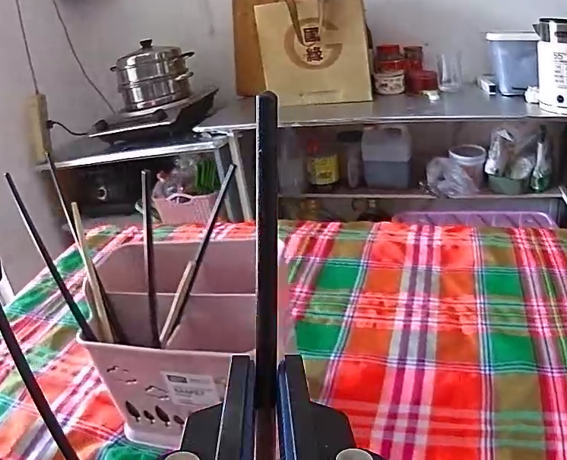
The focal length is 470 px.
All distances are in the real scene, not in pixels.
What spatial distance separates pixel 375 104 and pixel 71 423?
3.821 ft

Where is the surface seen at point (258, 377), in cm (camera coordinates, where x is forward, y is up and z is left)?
(11.2, -3.7, 0.6)

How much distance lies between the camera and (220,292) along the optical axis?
1.214 ft

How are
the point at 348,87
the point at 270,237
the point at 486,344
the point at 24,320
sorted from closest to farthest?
the point at 270,237
the point at 486,344
the point at 24,320
the point at 348,87

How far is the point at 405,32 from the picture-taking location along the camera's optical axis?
1435 mm

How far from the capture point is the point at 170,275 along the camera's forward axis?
379 mm

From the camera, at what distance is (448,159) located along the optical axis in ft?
4.807

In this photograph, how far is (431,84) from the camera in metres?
1.390

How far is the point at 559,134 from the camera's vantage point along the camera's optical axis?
1.341m

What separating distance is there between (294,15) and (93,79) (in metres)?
0.921

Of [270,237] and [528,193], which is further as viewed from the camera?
[528,193]

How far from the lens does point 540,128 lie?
4.301ft

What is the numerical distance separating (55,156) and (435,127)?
4.313 ft

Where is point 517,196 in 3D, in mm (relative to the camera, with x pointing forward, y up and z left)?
(1389, 116, -761)

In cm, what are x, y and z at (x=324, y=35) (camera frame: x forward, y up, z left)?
(126.2, 56.0, -12.1)

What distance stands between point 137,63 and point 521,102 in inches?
45.88

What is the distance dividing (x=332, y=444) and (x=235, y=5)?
65.65 inches

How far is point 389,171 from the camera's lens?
4.992 ft

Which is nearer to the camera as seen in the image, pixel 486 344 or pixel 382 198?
pixel 486 344

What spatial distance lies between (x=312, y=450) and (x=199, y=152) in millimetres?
1362

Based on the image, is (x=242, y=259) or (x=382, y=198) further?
(x=382, y=198)

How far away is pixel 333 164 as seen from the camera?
5.153ft

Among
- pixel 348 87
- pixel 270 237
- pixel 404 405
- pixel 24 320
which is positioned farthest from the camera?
pixel 348 87
